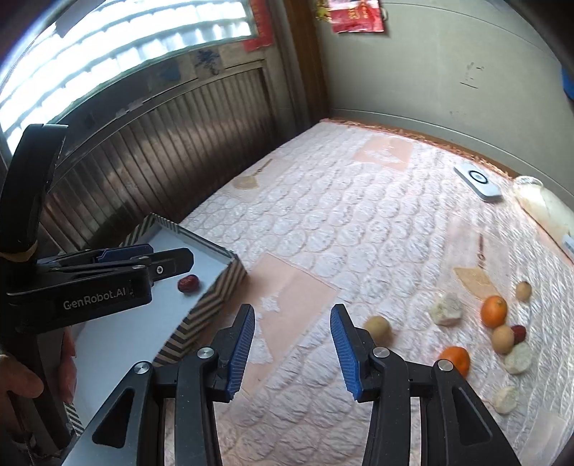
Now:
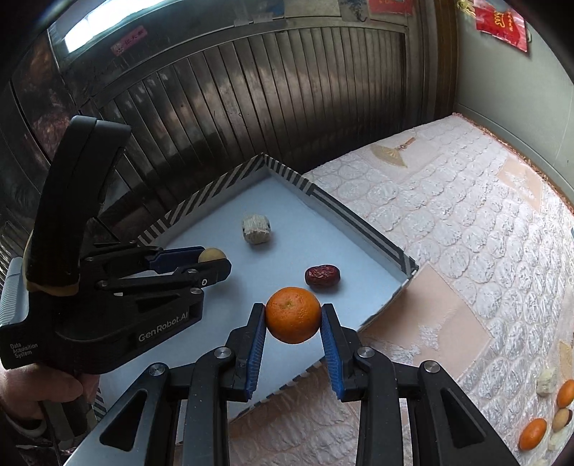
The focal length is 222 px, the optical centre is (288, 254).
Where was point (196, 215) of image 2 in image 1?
hidden
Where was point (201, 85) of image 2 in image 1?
[104, 171]
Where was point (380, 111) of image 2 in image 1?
[254, 144]
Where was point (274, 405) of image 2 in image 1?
hidden
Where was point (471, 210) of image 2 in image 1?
[314, 198]
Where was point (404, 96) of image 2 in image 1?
[275, 122]
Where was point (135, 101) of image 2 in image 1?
[63, 193]
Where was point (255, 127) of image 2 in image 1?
[149, 193]
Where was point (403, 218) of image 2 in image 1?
[248, 227]
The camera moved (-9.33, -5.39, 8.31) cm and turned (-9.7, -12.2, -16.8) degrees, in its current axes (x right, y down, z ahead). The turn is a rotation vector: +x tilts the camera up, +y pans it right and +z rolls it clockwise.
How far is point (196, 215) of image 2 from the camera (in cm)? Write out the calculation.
Same point in image 1: hidden, so can't triangulate
Depth ≈ 25.8 cm
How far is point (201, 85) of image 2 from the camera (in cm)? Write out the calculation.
Same point in image 1: (104, 171)
Lens distortion: too large to triangulate
Depth ≈ 21.5 cm
